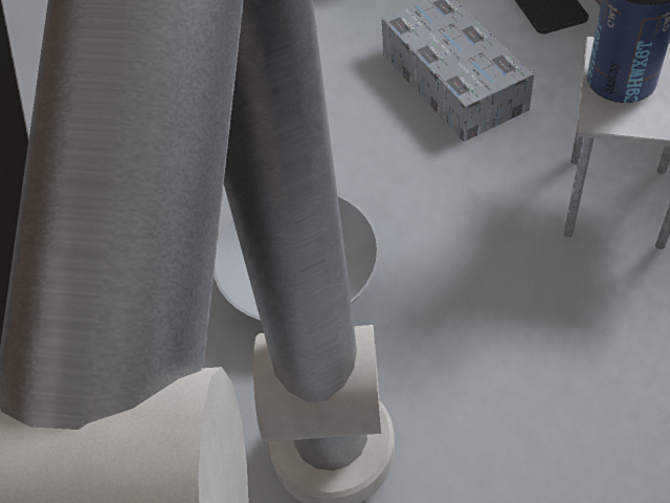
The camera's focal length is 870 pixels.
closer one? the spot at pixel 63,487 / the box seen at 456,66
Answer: spot at pixel 63,487
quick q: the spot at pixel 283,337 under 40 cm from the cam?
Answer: no
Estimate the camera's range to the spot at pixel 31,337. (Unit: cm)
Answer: 27.3
